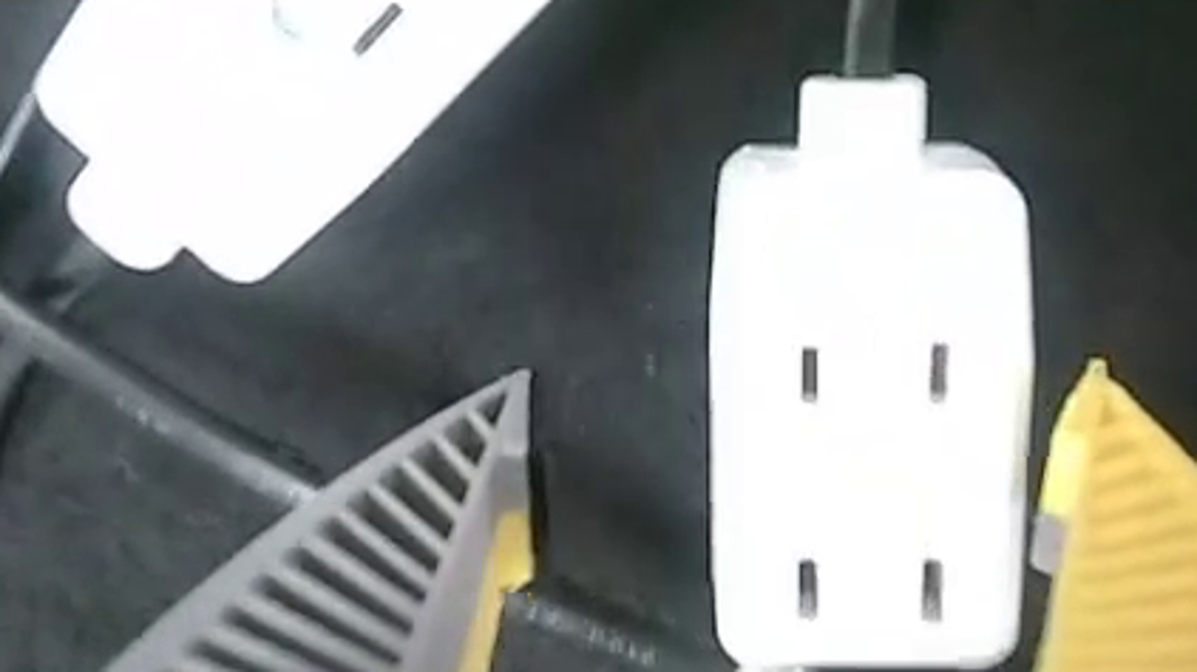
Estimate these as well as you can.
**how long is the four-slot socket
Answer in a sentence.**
I make the four-slot socket about 5.5 cm.

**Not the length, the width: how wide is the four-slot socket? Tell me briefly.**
Around 2.8 cm, I'd say.

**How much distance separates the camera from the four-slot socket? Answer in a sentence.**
It's about 11.5 cm away.

